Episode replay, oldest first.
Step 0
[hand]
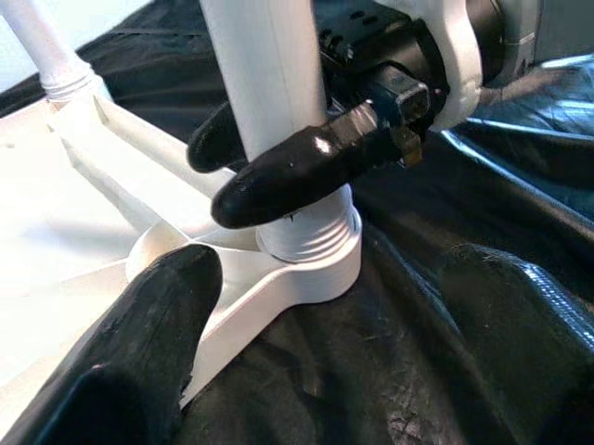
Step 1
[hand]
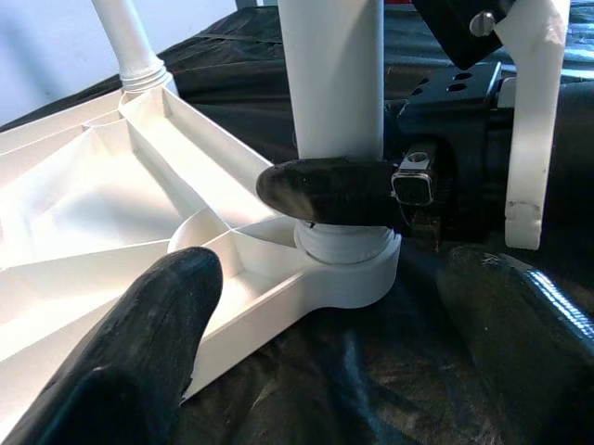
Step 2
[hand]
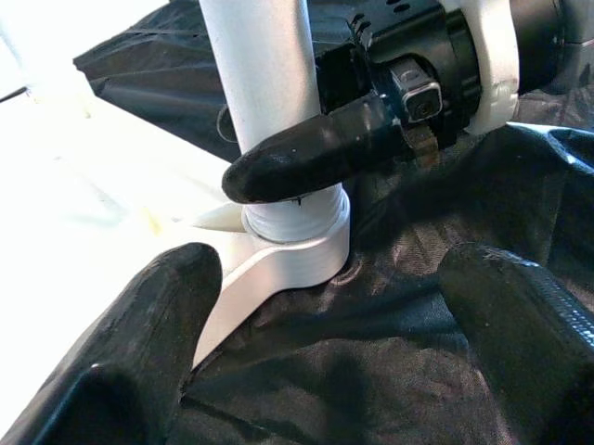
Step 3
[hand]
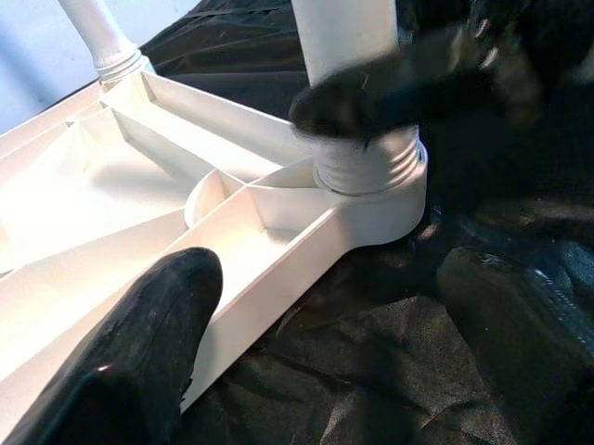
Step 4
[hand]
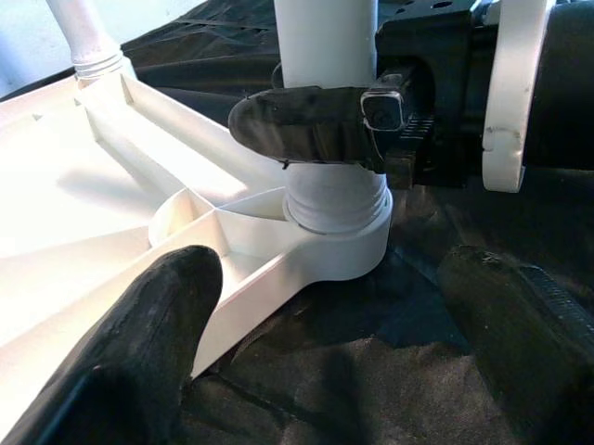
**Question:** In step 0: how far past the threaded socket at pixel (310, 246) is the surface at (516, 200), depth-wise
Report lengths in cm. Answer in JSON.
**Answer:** {"answer_cm": 3.2}

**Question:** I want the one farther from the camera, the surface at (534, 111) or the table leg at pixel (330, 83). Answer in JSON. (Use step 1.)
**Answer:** {"answer": "table leg at pixel (330, 83)"}

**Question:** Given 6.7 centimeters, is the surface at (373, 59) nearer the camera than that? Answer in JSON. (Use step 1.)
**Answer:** {"answer": false}

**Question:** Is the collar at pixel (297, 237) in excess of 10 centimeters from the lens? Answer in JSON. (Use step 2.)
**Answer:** {"answer": true}

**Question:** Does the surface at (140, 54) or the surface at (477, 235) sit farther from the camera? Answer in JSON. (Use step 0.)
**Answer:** {"answer": "surface at (140, 54)"}

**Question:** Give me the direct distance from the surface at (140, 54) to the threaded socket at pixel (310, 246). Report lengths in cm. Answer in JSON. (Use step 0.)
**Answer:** {"answer_cm": 37.2}

